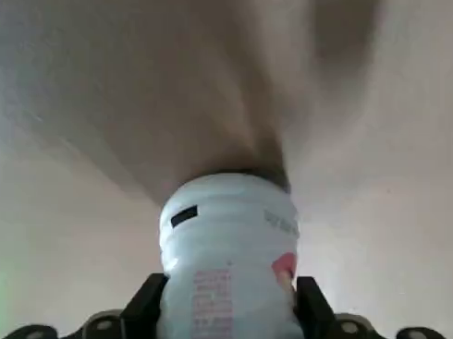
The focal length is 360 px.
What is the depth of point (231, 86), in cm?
11.4
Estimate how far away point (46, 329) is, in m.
0.102
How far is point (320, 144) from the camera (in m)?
0.140
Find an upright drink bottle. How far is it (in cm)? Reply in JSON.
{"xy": [226, 296], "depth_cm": 11.3}
